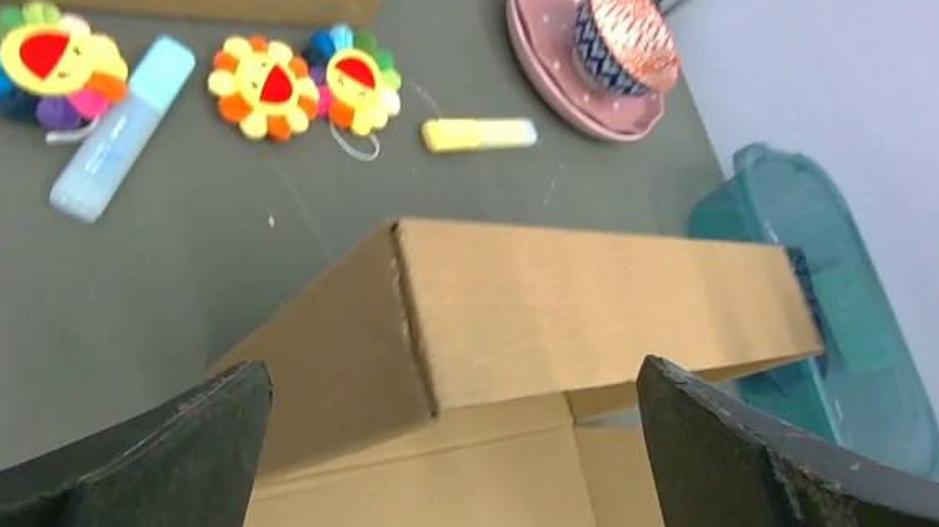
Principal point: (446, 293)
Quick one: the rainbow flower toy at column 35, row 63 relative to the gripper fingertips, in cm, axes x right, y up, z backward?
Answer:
(-19.9, 13.0, -15.7)
